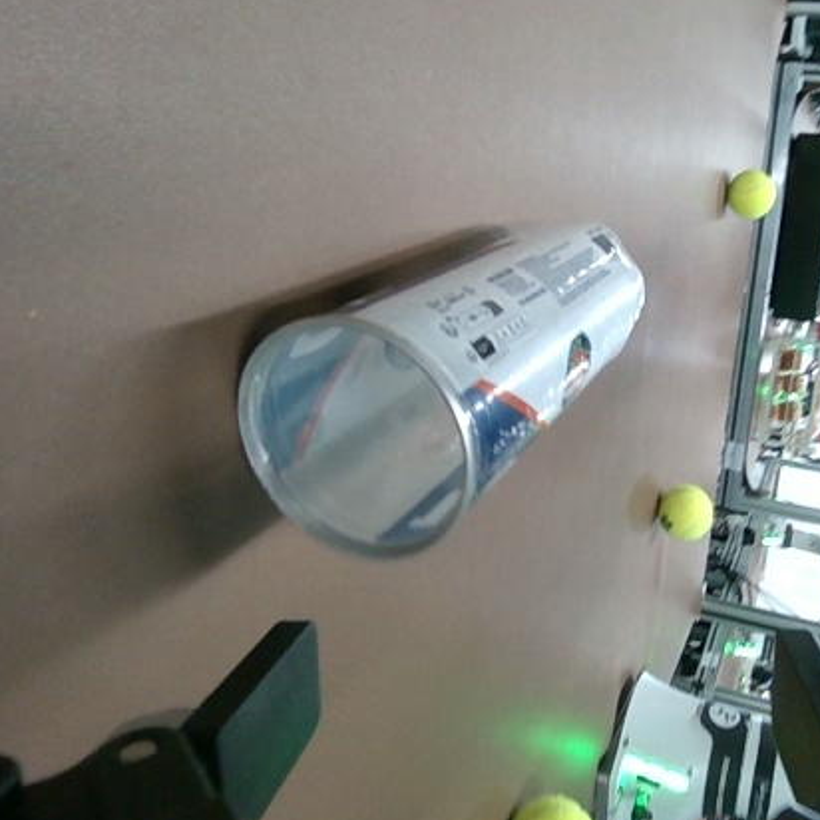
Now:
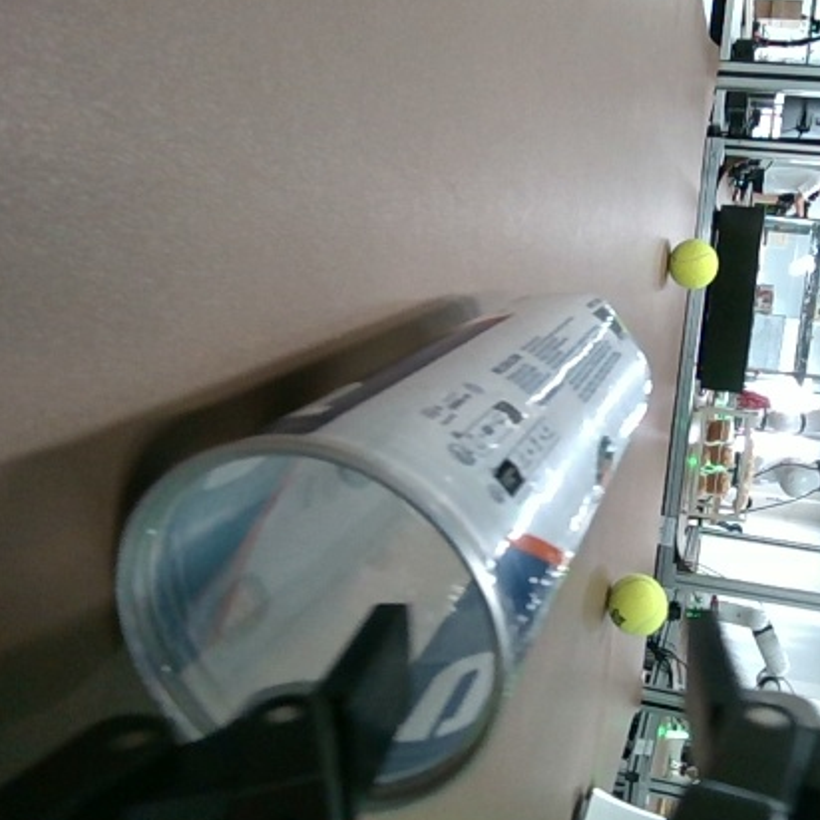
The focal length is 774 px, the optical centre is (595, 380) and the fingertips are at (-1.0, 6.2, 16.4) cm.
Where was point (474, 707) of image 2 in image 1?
[440, 513]
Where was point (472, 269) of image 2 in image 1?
[501, 205]
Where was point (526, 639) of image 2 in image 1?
[493, 468]
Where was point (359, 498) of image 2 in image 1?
[397, 369]
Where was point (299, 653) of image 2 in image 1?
[354, 470]
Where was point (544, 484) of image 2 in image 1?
[516, 357]
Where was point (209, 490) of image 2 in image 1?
[297, 357]
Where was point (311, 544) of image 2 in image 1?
[362, 396]
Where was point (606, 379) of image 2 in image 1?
[589, 289]
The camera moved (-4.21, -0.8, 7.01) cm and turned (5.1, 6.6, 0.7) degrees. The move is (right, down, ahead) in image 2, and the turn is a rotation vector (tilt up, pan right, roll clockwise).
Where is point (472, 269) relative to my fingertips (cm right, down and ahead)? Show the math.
In image 1: (501, 205)
Lens distortion: small
Without the rotation = (501, 205) rotated by (-5.1, -6.6, -0.7) degrees = (409, 275)
Parallax in x = 409 - 472 = -63 px
Pixels from centre = 409 - 595 = -186 px
Depth = (focal length * move right - pixels from centre * move ahead) / parallax = (774 * (-4.21) - (-186) * 7.01) / (-63) = (-3258.54 - (-1303.86)) / (-63) = -1954.68 / (-63) = 31.0 cm
Right of the camera = (x - centre x) * depth / focal length = (472 - 595) * 31.0 / 774 = -4.9 cm
Down from the camera = (y - centre y) * depth / focal length = (269 - 380) * 31.0 / 774 = -4.4 cm
Offset = (right, down, depth) - fingertips = (-4.9, -4.4, 31.0) - (-1.0, 6.2, 16.4) = (-3.9, -10.6, 14.6) cm
Would closing now pinch that exact spot? no
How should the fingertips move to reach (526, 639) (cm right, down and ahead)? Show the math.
In image 1: (493, 468)
Lens distortion: small
Without the rotation = (493, 468) rotated by (-5.1, -6.6, -0.7) degrees = (400, 543)
Parallax in x = 400 - 526 = -126 px
Pixels from centre = 400 - 595 = -195 px
Depth = (focal length * move right - pixels from centre * move ahead) / parallax = (774 * (-4.21) - (-195) * 7.01) / (-126) = (-3258.54 - (-1366.95)) / (-126) = -1891.59 / (-126) = 15.0 cm
Right of the camera = (x - centre x) * depth / focal length = (526 - 595) * 15.0 / 774 = -1.3 cm
Down from the camera = (y - centre y) * depth / focal length = (639 - 380) * 15.0 / 774 = 5.0 cm
Offset = (right, down, depth) - fingertips = (-1.3, 5.0, 15.0) - (-1.0, 6.2, 16.4) = (-0.3, -1.2, -1.4) cm
Would closing now pinch that exact spot? maybe
